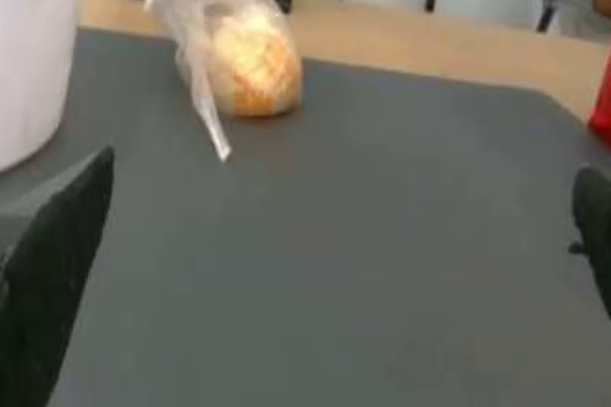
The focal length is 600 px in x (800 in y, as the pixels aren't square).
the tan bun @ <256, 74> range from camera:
0.41 m
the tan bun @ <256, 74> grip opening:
0.07 m
